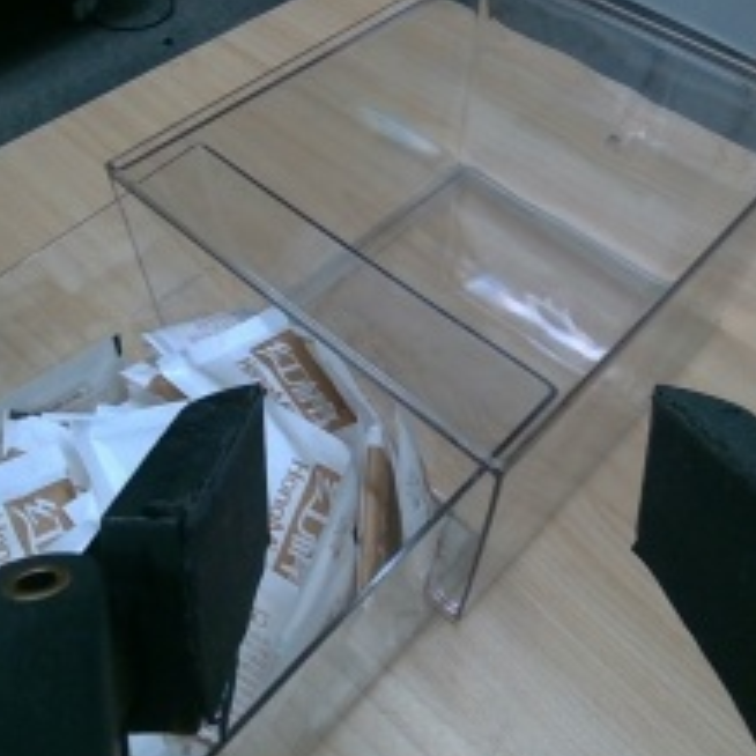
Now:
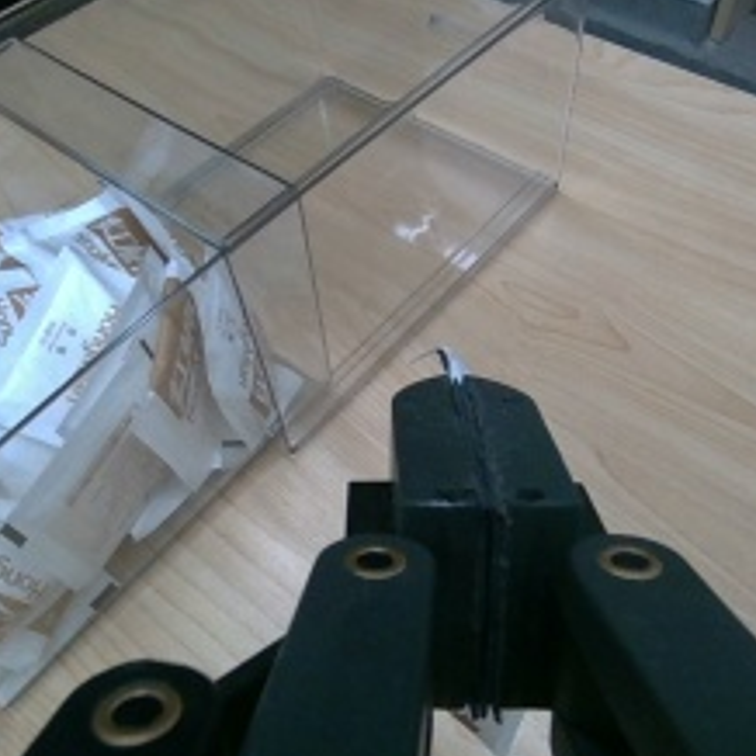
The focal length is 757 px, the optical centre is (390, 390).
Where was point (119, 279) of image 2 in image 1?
[298, 425]
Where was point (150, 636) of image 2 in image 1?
out of view
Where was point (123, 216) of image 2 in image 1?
[289, 342]
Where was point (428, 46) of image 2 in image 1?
[594, 159]
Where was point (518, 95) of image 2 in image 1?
[734, 255]
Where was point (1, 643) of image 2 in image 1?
out of view
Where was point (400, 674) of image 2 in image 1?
on the gripper
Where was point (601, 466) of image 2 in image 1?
out of view
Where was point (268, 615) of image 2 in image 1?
out of view
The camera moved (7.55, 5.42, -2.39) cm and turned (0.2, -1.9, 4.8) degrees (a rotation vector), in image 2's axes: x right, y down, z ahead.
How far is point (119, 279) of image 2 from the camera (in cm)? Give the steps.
Match in image 1: (298, 425)
Lens distortion: small
Without the rotation = (298, 425) rotated by (-0.2, 1.9, -4.8) degrees = (327, 434)
Parallax in x = 327 − 119 = 208 px
Pixels from centre = 327 − 390 = -63 px
Depth = (focal length × move right − pixels from centre × move ahead) / parallax = (757 × 7.55 − (-63) × (-2.39)) / 208 = (5715.35 − 150.57) / 208 = 5564.78 / 208 = 26.8 cm
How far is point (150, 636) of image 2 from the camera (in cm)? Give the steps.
Match in image 1: out of view, so can't triangulate
Depth ≈ 25.2 cm
